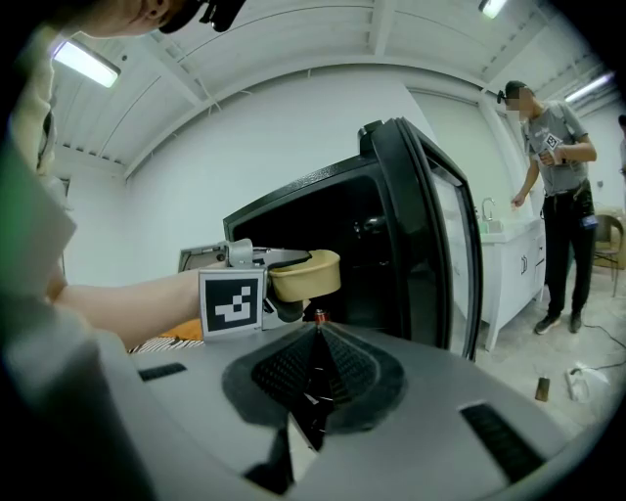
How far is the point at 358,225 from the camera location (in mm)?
253

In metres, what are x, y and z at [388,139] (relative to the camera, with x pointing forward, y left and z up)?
(0.127, -0.075, 0.116)

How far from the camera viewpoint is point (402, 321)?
162mm

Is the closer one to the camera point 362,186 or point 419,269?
point 419,269

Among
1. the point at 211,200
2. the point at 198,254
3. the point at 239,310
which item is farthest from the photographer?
the point at 211,200

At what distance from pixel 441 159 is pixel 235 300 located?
321mm

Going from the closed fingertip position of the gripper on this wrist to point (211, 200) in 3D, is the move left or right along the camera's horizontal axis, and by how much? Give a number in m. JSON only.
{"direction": "left", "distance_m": 0.863}

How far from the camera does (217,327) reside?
9.9cm

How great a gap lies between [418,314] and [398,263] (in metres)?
0.062

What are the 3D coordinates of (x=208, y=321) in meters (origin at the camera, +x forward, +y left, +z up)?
(0.095, 0.086, -0.057)

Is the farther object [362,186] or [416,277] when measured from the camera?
[362,186]

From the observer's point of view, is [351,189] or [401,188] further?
[351,189]

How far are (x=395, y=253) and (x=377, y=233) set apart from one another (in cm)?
7.7

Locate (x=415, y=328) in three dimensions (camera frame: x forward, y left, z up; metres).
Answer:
(0.144, -0.114, -0.093)

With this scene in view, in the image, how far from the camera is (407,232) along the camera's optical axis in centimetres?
13.8

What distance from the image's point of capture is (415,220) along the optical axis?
5.02 inches

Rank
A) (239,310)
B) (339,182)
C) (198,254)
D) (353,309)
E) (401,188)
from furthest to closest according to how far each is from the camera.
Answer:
1. (353,309)
2. (339,182)
3. (198,254)
4. (401,188)
5. (239,310)

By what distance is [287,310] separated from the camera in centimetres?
19.2

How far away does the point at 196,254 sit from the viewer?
6.34 inches

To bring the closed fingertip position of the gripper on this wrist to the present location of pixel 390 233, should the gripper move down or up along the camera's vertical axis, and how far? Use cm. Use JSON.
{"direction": "up", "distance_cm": 7.3}

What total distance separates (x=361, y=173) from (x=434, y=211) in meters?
0.114

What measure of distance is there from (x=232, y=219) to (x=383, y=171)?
31.6 centimetres

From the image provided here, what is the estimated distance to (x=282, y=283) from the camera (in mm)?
189

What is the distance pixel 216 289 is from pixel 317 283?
0.408ft

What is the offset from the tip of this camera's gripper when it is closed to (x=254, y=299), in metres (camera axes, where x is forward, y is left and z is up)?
(0.013, 0.048, 0.009)

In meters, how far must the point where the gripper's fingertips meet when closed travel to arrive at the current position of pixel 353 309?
0.455

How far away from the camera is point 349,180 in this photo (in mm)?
198
